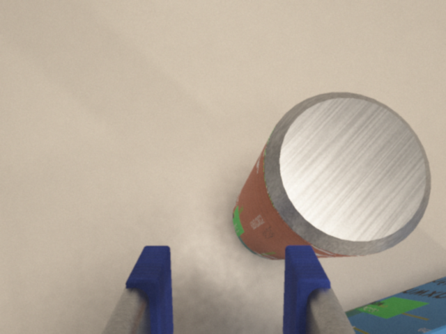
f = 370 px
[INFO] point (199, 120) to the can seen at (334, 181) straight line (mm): 158
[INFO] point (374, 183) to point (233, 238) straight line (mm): 138
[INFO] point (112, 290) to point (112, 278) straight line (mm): 7
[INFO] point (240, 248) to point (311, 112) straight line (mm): 139
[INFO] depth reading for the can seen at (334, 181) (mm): 110
